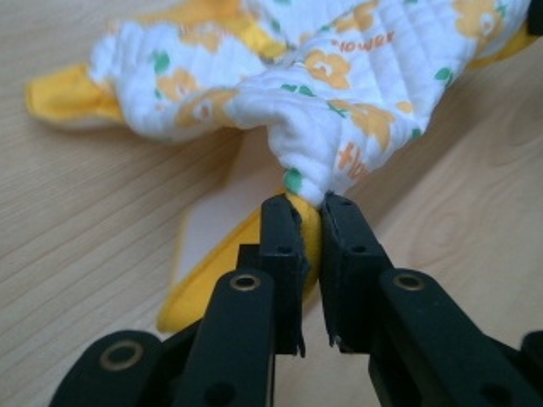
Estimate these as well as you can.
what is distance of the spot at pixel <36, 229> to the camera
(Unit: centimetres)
16.8 centimetres
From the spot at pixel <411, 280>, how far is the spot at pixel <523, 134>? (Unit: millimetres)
234 millimetres
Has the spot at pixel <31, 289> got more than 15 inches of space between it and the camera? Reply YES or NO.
NO
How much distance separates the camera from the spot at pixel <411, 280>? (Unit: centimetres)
7.1 centimetres
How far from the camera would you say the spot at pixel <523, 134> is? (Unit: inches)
9.7 inches
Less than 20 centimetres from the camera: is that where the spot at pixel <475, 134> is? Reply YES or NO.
NO
